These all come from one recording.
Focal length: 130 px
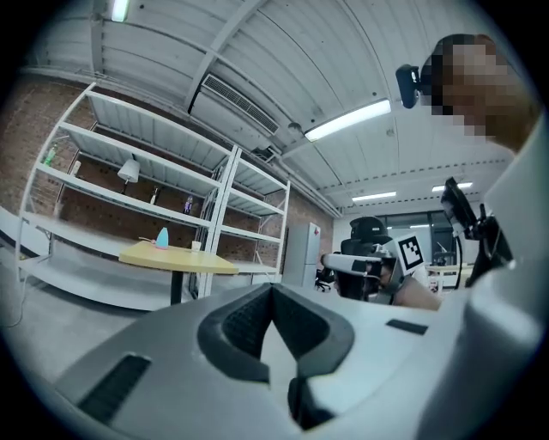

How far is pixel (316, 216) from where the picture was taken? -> 12.9 ft
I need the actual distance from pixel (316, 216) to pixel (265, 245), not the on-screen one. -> 7.2 ft
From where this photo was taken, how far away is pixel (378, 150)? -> 6.1 ft
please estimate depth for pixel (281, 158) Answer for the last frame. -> 7.6 ft
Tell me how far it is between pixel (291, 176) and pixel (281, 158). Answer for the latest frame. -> 1.7 ft
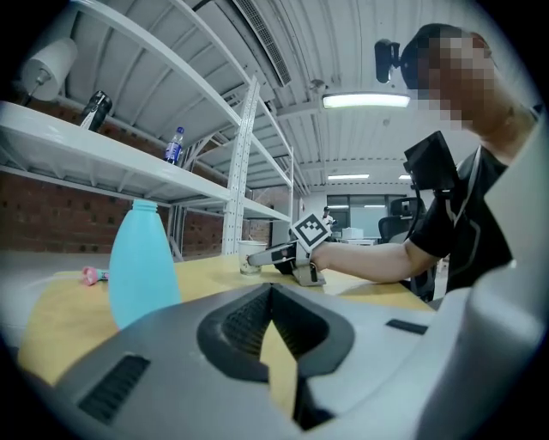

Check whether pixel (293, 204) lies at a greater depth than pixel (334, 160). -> no
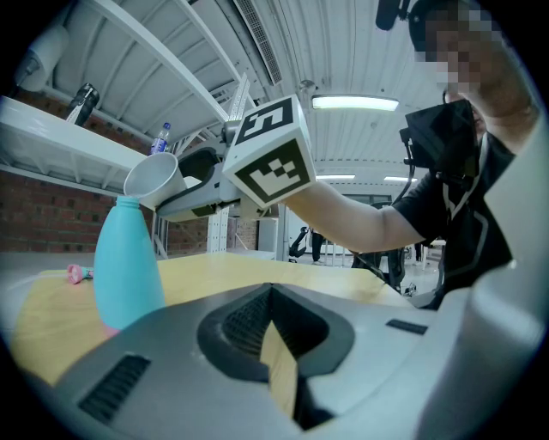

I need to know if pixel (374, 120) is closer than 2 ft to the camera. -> no
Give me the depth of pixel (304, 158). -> 0.3 ft
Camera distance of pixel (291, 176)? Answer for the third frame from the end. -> 9.0 ft
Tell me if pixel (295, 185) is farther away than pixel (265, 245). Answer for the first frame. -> yes
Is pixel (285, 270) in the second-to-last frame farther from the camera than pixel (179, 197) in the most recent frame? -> yes
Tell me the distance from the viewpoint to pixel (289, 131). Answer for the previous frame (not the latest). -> 7.4 ft
